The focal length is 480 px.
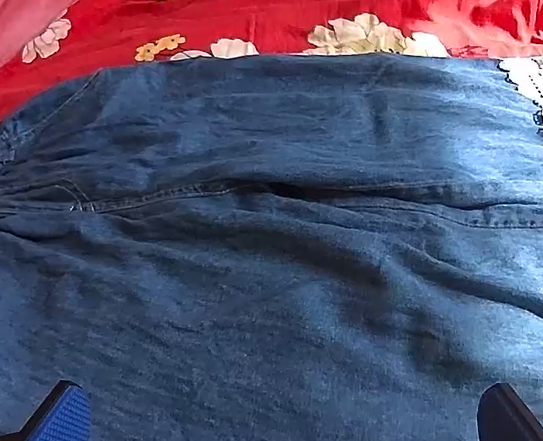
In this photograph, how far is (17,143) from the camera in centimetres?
35.7

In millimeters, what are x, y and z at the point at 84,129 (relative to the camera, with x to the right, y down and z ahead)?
(-136, -68, 327)

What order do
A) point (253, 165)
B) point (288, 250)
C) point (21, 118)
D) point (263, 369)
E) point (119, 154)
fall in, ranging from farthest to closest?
point (21, 118), point (119, 154), point (253, 165), point (288, 250), point (263, 369)

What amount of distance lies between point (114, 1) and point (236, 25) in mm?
311

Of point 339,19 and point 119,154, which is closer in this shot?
point 119,154

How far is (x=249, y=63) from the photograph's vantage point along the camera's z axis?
367mm

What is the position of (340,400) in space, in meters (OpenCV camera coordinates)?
(0.027, 0.071, 0.178)

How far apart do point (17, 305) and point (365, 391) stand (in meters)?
0.18

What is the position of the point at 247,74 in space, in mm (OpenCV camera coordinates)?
(-19, -115, 365)

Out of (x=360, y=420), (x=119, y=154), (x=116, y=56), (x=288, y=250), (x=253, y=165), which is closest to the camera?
(x=360, y=420)

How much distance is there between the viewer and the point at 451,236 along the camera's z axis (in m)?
0.23

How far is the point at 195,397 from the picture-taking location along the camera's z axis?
186mm

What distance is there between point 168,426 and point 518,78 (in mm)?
377

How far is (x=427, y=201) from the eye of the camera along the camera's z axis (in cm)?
24.9

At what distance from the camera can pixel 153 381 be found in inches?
7.64

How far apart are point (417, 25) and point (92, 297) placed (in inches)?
15.90

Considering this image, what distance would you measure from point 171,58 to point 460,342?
1.143 ft

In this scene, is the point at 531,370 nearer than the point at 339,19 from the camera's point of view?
Yes

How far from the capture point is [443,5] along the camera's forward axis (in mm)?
450

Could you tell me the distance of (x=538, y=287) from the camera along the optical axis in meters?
0.20

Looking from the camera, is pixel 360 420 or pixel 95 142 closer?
pixel 360 420

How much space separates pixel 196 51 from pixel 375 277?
300mm

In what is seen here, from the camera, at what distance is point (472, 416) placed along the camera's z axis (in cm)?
16.7
